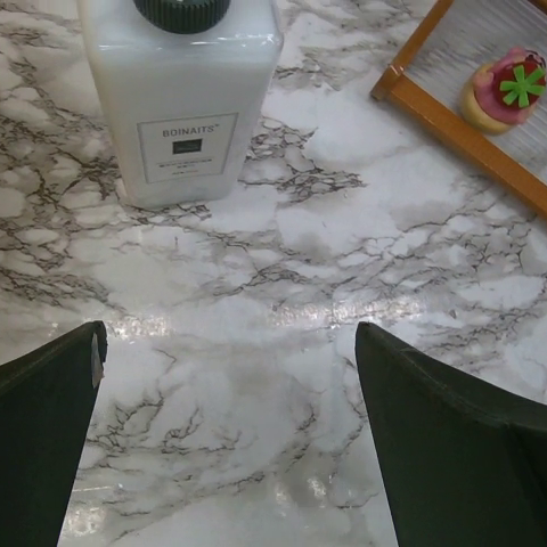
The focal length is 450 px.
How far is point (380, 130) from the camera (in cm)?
35.5
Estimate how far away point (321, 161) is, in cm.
34.2
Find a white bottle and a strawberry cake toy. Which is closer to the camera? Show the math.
White bottle: pixel (182, 68), depth ≈ 16.9 cm
Strawberry cake toy: pixel (499, 97), depth ≈ 31.3 cm
Depths: 16.9 < 31.3
Answer: white bottle
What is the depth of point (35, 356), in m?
0.11
